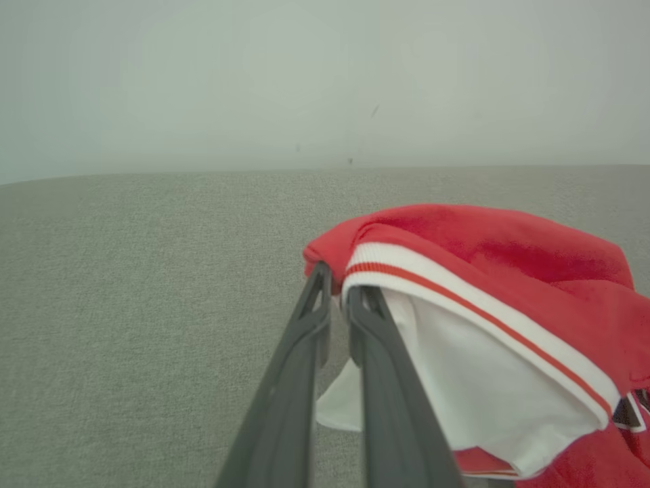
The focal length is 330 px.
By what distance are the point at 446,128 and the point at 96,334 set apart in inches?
21.00

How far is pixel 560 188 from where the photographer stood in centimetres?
39.1

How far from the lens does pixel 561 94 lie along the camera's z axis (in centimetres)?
51.3

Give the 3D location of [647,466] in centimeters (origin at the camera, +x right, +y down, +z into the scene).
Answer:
(17.9, 12.5, 16.9)

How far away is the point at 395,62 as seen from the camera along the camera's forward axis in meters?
0.448

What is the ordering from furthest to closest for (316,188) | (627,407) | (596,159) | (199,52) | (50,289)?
(596,159), (199,52), (316,188), (50,289), (627,407)

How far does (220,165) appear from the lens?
525 mm

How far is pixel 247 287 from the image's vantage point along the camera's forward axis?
248 millimetres

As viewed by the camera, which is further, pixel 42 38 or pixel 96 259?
pixel 42 38

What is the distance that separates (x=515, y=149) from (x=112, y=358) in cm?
65.2

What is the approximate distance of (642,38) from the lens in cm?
46.1

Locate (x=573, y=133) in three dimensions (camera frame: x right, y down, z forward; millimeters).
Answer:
(452, -201, 571)

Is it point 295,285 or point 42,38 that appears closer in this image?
point 295,285

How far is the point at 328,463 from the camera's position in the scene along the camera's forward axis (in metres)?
0.178

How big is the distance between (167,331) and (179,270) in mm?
52

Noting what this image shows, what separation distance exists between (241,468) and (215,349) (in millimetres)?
176

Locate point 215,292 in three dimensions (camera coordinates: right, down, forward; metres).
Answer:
(-0.080, 0.035, 0.244)

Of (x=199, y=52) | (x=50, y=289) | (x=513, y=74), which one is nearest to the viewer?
(x=50, y=289)

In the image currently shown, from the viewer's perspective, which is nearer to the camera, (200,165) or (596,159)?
(200,165)

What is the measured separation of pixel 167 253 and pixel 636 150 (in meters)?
0.858

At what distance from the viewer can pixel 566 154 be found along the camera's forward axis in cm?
60.4

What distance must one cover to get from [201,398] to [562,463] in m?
0.196

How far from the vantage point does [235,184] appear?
347 millimetres
